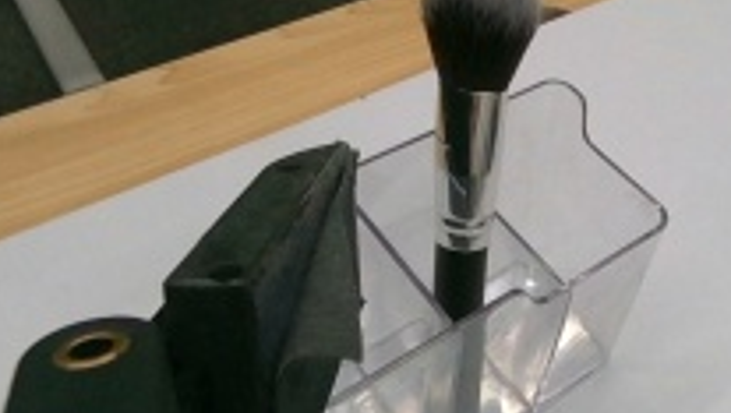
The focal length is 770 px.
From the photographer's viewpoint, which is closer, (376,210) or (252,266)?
(252,266)

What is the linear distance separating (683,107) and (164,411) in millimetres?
387

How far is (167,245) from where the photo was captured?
339mm

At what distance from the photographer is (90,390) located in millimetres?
68

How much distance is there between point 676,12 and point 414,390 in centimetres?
35.0

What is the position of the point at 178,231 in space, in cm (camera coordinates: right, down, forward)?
(-7.7, 1.0, 34.3)

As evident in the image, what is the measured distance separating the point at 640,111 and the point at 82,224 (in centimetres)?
27.5

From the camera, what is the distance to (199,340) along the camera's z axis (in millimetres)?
74

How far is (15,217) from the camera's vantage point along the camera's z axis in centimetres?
37.4

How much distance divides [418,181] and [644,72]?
9.10 inches

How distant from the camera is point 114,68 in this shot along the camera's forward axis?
1.46 m

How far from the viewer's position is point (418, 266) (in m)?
0.27

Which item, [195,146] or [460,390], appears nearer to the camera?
[460,390]

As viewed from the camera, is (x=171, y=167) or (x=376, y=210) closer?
(x=376, y=210)

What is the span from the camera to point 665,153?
373 mm

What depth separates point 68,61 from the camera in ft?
4.69

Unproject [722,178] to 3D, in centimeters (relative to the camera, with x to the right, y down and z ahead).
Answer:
(17.9, -1.4, 36.1)
